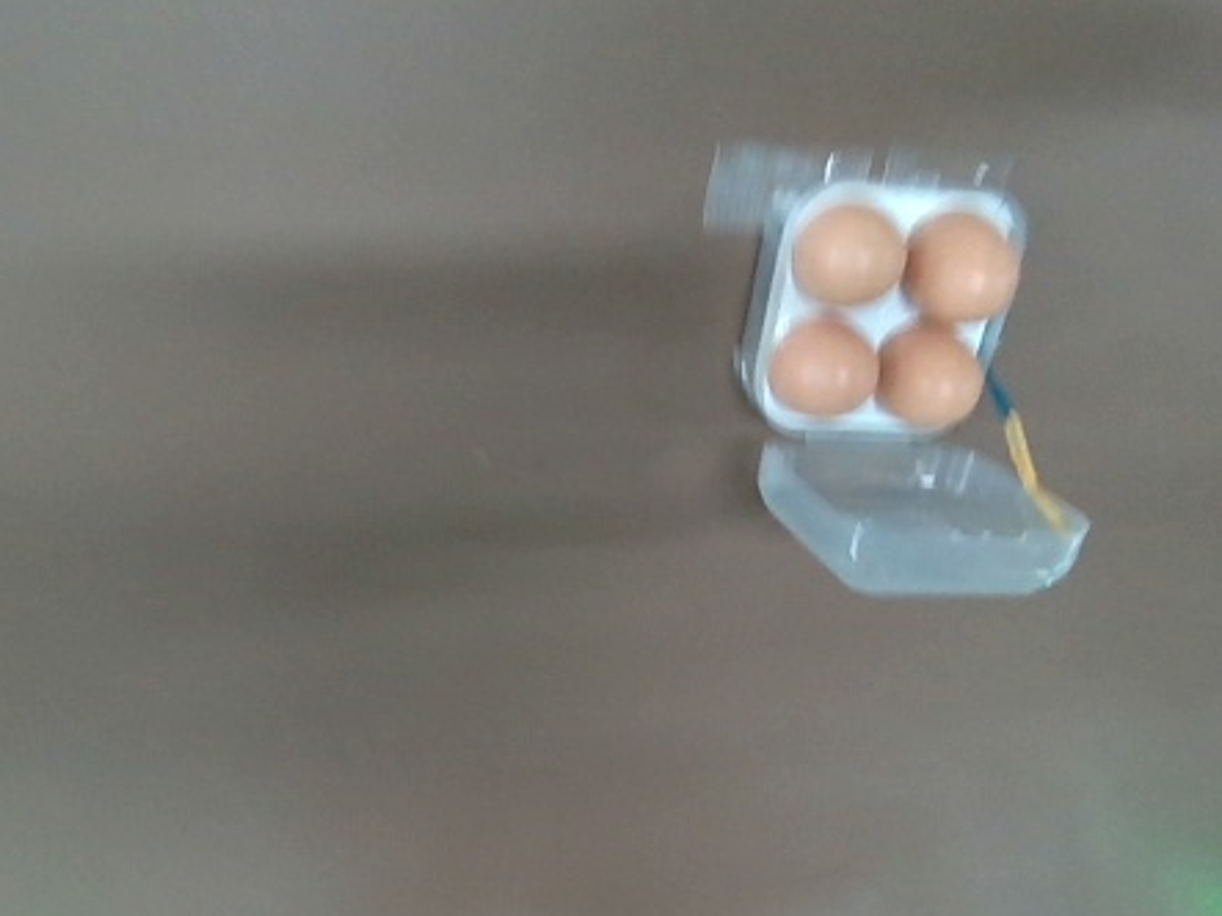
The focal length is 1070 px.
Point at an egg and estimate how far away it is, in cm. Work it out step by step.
Location: (964, 269)
Opposite edges: (909, 260), (1018, 275)
Size in pixels = sqrt((1018 - 909)^2 + (275 - 260)^2) = 110 px
Physical size: about 4.4 cm
Depth = focal length * physical size / size in pixels = 1070 * 4.4 / 110 = 42.8 cm
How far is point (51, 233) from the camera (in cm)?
40.2
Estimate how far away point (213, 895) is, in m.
0.58
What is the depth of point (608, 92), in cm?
40.8
